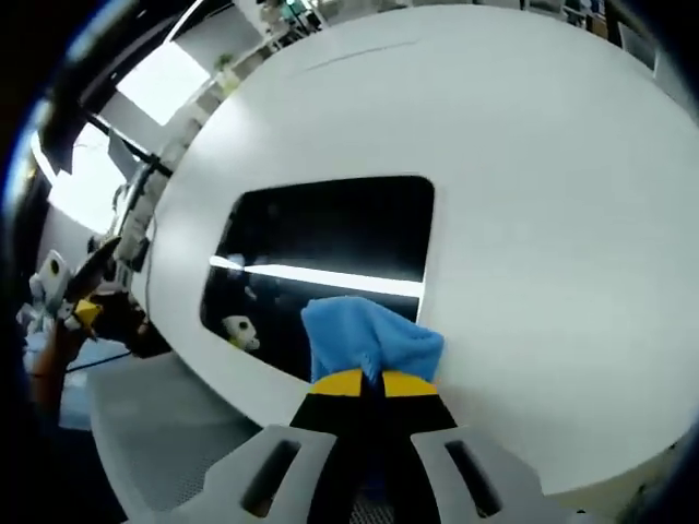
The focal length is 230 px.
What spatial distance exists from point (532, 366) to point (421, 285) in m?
0.085

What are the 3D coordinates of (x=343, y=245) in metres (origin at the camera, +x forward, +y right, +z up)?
(0.161, -0.012, 0.015)

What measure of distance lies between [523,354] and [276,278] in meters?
0.180

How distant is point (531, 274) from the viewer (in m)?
0.111

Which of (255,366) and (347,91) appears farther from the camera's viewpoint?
(347,91)

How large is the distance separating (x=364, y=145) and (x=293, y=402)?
0.731 ft

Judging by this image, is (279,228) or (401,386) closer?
(401,386)

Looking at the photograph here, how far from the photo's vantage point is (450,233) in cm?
13.7

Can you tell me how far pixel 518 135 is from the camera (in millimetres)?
139

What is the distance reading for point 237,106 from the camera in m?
0.461

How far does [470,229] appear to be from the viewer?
0.438 feet

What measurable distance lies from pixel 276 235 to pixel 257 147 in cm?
18.8

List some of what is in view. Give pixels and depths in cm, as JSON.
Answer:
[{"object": "soft blue cleaning cloth", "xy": [366, 338], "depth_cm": 10.8}]

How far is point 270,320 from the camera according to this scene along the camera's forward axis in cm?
16.5

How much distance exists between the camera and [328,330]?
118mm

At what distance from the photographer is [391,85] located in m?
0.219

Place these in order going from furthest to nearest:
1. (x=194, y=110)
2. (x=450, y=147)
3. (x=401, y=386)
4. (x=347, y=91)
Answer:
(x=194, y=110), (x=347, y=91), (x=450, y=147), (x=401, y=386)

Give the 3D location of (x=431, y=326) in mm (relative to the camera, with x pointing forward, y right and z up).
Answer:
(124, 41, -34)
